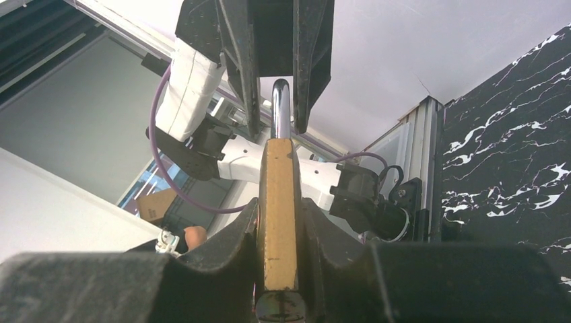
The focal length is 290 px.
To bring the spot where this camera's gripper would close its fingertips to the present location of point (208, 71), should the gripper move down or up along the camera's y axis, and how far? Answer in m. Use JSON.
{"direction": "up", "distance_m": 0.125}

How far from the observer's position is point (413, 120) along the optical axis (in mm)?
670

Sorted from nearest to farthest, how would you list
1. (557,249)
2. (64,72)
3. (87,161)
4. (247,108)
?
(247,108) → (557,249) → (87,161) → (64,72)

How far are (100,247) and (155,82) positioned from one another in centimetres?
165.2

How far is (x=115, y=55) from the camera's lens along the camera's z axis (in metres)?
2.86

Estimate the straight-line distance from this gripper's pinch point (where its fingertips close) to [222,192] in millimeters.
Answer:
2373

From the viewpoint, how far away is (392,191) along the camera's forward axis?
1.880 feet

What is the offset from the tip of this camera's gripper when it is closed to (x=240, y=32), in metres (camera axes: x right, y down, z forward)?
(-0.023, -0.091, 0.009)

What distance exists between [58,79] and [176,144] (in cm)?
290.3

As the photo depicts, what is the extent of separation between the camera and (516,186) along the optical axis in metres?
0.35

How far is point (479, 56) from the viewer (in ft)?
1.80

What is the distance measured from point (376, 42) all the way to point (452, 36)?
0.453 ft

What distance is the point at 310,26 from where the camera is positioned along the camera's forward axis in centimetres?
15.8

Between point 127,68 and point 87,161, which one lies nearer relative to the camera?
point 87,161

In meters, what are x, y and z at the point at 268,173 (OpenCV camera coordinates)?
(-0.006, 0.003, 0.097)

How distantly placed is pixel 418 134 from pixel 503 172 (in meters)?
0.25

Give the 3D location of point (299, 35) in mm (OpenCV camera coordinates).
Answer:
(7, -69, 156)

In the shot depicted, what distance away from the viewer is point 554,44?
0.42 m

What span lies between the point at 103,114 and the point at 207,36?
277.4cm

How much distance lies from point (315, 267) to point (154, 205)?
8.247 feet

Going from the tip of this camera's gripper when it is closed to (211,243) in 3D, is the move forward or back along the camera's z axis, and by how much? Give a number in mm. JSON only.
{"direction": "back", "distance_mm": 64}

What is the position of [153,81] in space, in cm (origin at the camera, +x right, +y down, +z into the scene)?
(-131.3, -82.9, 288.6)

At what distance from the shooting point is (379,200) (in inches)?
18.39

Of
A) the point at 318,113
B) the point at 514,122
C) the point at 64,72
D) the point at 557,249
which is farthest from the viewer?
the point at 64,72

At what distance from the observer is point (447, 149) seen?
0.51m

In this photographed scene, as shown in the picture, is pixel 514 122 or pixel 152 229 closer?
pixel 514 122
